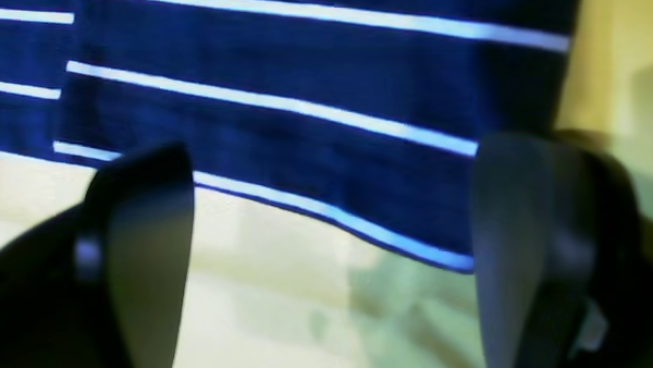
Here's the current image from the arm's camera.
Prompt: What's the distance to the spot at pixel x=175, y=132 from the camera position (inches)?
Response: approx. 7.1 inches

Prompt: Which object lies further away from the lens, the spot at pixel x=300, y=184 or the spot at pixel x=550, y=327?
Response: the spot at pixel x=300, y=184

Prompt: What's the straight distance from the spot at pixel x=175, y=132 over to the spot at pixel x=38, y=2 (inches)?
Response: approx. 2.6 inches

Prompt: Length of the straight line joining the spot at pixel x=300, y=184 and the spot at pixel x=439, y=330 (inches)?
Response: approx. 2.2 inches

Prompt: ok so the spot at pixel x=369, y=10 and the spot at pixel x=323, y=235, which one is further away from the camera in this shot
Response: the spot at pixel x=323, y=235

Prompt: Which of the spot at pixel x=439, y=330 and the spot at pixel x=38, y=2 is at the greater distance from the camera?
Response: the spot at pixel x=38, y=2

Prompt: how far is the spot at pixel x=369, y=10 from the spot at pixel x=550, y=327 in real life
Report lengths in inches.
Response: approx. 3.7 inches

